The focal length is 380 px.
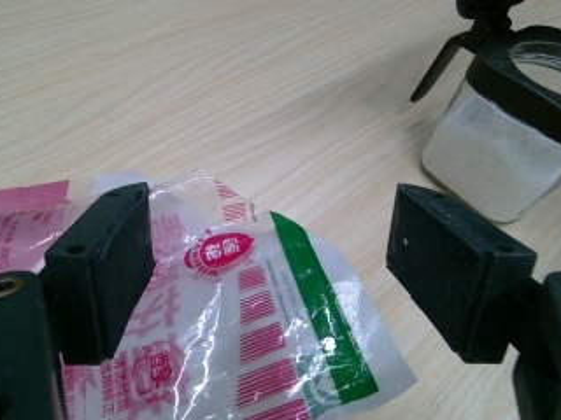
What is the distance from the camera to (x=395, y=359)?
12.0 centimetres

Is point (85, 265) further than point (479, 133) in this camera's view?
No

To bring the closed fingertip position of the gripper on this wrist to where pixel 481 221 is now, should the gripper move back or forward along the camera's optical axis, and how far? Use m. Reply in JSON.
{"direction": "back", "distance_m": 0.025}

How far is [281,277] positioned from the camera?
14.7 cm

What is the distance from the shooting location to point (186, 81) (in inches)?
11.56

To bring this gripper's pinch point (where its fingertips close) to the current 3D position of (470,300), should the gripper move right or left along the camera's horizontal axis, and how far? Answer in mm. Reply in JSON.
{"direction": "right", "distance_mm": 38}

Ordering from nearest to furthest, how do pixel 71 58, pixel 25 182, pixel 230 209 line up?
pixel 230 209
pixel 25 182
pixel 71 58

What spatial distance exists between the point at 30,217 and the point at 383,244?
0.182 meters

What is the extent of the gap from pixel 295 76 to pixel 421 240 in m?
0.252

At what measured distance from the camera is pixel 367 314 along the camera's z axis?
134 mm

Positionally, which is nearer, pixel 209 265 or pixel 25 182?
pixel 209 265

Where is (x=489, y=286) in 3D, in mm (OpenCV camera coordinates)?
(40, 15, 77)

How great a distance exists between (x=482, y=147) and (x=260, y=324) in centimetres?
16.4

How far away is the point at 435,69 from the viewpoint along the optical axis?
0.837ft

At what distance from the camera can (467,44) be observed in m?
0.227

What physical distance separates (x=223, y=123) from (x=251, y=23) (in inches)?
5.98

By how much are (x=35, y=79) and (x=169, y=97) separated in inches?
4.12

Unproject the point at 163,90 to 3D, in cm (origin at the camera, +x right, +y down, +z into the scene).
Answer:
(-9.0, -9.2, 28.4)

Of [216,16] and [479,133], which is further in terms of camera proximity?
[216,16]

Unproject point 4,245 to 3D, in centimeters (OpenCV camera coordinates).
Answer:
(-11.7, 1.5, 15.0)

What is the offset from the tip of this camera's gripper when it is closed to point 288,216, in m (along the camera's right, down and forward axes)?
(0.004, -0.003, 0.112)

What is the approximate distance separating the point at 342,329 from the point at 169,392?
0.062m

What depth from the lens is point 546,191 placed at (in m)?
0.219

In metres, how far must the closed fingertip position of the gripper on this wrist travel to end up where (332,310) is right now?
0.040

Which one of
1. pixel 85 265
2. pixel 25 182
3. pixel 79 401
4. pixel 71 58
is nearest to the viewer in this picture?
pixel 85 265

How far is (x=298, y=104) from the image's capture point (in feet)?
0.960

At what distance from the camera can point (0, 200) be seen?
183 mm
